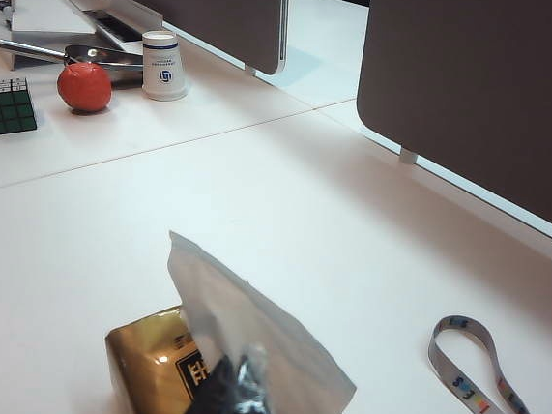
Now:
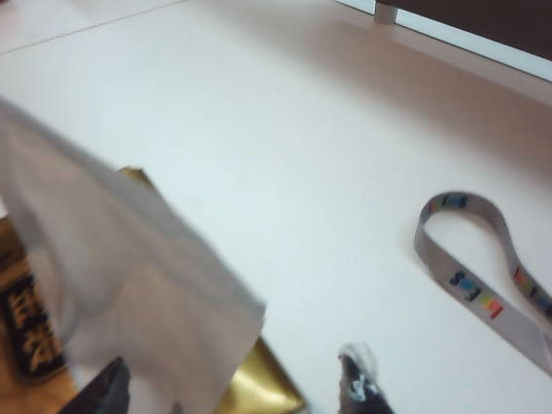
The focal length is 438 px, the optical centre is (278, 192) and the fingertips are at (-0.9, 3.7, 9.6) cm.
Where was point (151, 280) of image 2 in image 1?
[282, 366]
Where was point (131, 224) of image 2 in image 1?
[273, 330]
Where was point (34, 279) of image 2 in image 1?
[202, 355]
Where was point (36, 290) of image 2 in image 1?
[205, 363]
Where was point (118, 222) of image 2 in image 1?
[265, 328]
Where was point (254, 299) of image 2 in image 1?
[346, 380]
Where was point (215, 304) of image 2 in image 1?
[322, 384]
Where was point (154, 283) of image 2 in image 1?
[284, 366]
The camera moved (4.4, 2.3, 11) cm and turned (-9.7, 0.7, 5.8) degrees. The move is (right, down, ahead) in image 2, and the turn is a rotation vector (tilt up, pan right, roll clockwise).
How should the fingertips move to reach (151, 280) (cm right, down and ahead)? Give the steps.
Same point in image 1: (282, 366)
Lens distortion: small
Without the rotation = (282, 366) rotated by (9.7, -0.7, -5.8) degrees = (290, 284)
Parallax in x = 290 − 151 = 139 px
Pixels from centre = 290 − 278 = 12 px
Depth = (focal length × move right − pixels from centre × move ahead) / parallax = (438 × 4.4 − 12 × 11) / 139 = (1927.2 − 132) / 139 = 1795.2 / 139 = 12.9 cm
Right of the camera = (x − centre x) × depth / focal length = (151 − 278) × 12.9 / 438 = -3.7 cm
Down from the camera = (y − centre y) × depth / focal length = (280 − 192) × 12.9 / 438 = 2.6 cm
Offset = (right, down, depth) − fingertips = (-3.7, 2.6, 12.9) − (-0.9, 3.7, 9.6) = (-2.8, -1.1, 3.3) cm
Between the fingers? no
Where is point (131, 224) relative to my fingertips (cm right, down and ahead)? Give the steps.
Same point in image 1: (273, 330)
Lens distortion: small
Without the rotation = (273, 330) rotated by (9.7, -0.7, -5.8) degrees = (278, 252)
Parallax in x = 278 − 131 = 147 px
Pixels from centre = 278 − 278 = 0 px
Depth = (focal length × move right − pixels from centre × move ahead) / parallax = (438 × 4.4 − 0 × 11) / 147 = (1927.2 − 0) / 147 = 1927.2 / 147 = 13.1 cm
Right of the camera = (x − centre x) × depth / focal length = (131 − 278) × 13.1 / 438 = -4.4 cm
Down from the camera = (y − centre y) × depth / focal length = (224 − 192) × 13.1 / 438 = 1.0 cm
Offset = (right, down, depth) − fingertips = (-4.4, 1.0, 13.1) − (-0.9, 3.7, 9.6) = (-3.5, -2.7, 3.5) cm
Between the fingers? no
